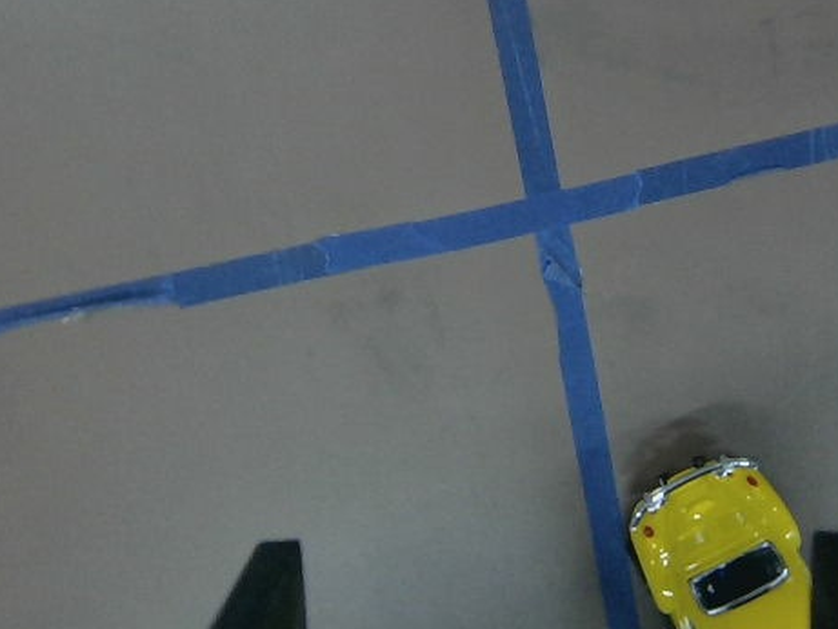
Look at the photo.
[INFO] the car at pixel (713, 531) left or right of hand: right
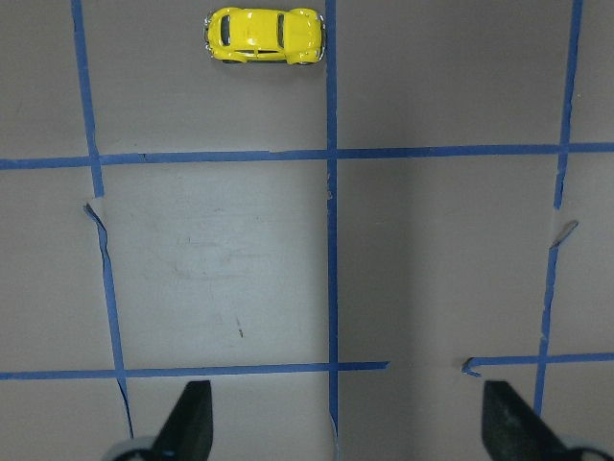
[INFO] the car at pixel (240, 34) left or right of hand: left
